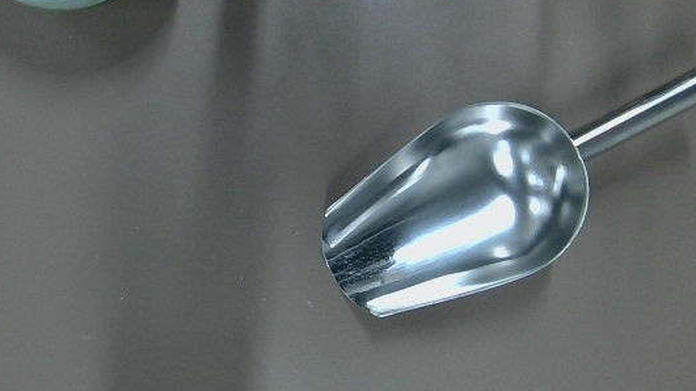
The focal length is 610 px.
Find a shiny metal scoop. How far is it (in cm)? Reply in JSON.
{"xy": [477, 204], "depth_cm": 34.5}
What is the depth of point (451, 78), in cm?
37.1
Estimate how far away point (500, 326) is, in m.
0.362
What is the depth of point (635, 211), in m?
0.362
